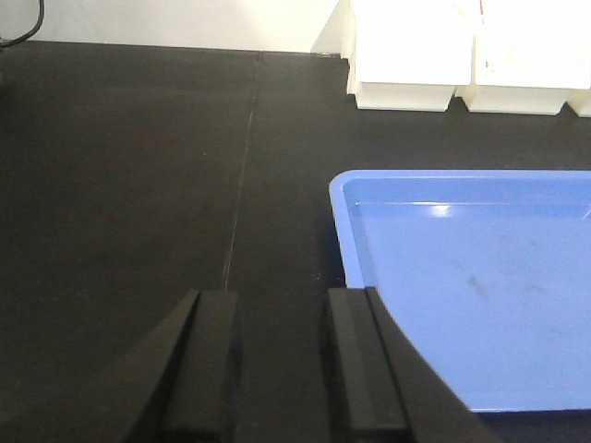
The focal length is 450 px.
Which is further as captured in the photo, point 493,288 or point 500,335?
point 493,288

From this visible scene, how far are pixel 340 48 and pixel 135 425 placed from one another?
83.4cm

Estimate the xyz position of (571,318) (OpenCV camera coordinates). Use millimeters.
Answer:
(241, 96, 385)

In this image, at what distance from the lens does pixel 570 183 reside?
0.49 meters

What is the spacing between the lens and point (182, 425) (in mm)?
71

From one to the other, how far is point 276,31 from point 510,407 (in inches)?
27.36

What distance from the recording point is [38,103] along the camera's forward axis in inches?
25.61

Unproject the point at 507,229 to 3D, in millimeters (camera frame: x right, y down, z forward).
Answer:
(229, 26, 470)

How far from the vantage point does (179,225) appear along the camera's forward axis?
463mm

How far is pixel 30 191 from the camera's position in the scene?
496mm

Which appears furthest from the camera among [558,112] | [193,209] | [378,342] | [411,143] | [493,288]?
[558,112]

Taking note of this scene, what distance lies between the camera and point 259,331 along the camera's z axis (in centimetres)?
36.9

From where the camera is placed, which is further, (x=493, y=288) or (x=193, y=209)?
(x=193, y=209)

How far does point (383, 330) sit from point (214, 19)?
80.0cm

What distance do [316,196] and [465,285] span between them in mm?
179

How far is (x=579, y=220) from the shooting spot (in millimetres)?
484

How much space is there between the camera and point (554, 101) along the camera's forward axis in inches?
25.76

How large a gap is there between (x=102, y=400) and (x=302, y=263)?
0.36 metres

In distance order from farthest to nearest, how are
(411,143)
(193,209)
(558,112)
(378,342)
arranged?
(558,112)
(411,143)
(193,209)
(378,342)

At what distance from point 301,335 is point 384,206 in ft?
0.62

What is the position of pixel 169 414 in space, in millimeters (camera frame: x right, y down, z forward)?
(-18, 34, 74)

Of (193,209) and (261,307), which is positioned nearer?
(261,307)

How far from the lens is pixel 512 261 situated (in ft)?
1.43
